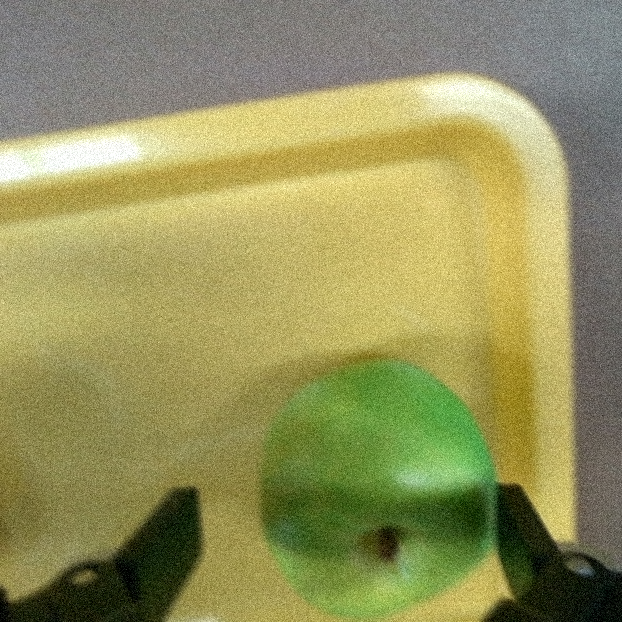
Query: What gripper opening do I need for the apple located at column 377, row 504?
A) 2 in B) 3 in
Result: B
